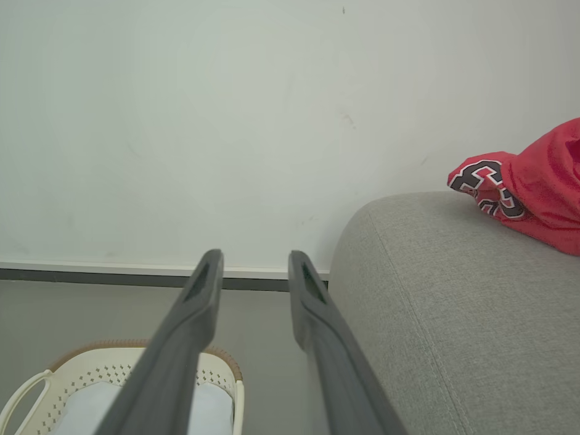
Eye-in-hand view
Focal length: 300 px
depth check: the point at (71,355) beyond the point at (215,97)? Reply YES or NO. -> NO
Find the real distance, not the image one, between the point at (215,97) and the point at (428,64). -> about 374 mm
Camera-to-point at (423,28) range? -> about 516 mm
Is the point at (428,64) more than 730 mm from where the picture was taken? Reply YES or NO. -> NO
